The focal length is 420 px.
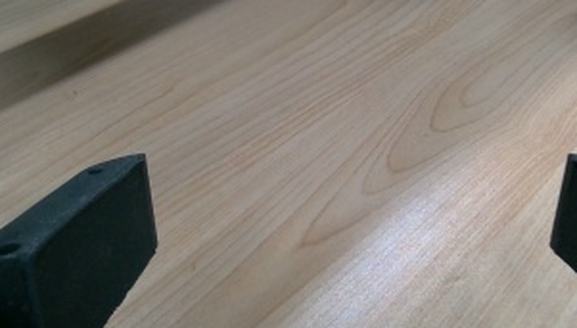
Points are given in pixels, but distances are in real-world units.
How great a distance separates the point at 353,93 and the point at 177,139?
0.075 m

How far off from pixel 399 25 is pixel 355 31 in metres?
0.022

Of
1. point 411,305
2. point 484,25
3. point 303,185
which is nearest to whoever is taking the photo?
point 411,305

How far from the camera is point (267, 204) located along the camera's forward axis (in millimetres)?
138

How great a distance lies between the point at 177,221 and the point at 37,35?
22.0 cm

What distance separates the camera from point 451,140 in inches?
5.59

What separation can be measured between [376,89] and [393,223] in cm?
7.0

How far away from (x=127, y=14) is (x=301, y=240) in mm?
230

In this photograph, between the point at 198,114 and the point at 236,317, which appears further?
the point at 198,114

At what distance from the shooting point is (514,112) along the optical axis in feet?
0.480

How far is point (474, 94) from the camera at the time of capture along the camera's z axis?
0.158 metres

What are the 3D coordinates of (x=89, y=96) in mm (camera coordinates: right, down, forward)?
(-99, -33, 210)

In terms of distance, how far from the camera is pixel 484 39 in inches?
7.23

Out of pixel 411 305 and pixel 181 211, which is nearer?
pixel 411 305

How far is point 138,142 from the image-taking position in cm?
17.5

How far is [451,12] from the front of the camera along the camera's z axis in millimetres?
207

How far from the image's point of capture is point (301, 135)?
159 mm

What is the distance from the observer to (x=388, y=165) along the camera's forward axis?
13.9 centimetres

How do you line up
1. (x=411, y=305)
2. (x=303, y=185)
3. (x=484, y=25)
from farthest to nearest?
(x=484, y=25)
(x=303, y=185)
(x=411, y=305)

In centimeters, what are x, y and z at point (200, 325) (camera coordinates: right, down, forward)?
(-2.3, 4.2, 11.2)

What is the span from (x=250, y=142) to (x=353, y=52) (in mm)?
73

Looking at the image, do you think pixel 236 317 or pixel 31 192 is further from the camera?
pixel 31 192

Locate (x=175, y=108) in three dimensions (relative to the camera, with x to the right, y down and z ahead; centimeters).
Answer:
(-5.0, -2.5, 18.9)
